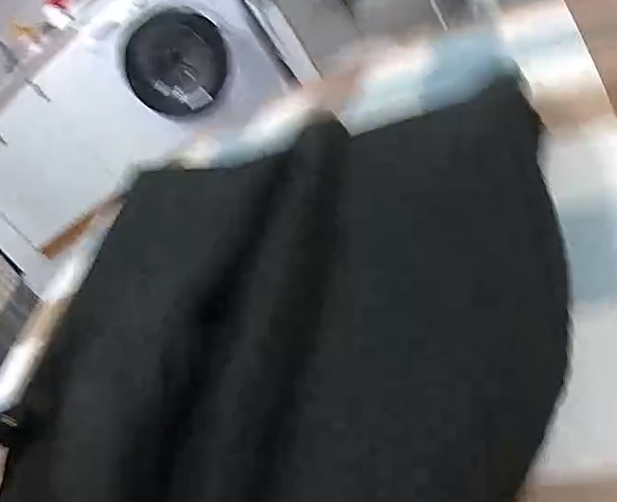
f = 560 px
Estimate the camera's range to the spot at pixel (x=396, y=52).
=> About 0.602 m.
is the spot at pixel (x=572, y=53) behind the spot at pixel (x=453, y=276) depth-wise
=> Yes.
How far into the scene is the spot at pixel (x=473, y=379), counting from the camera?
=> About 0.181 m.
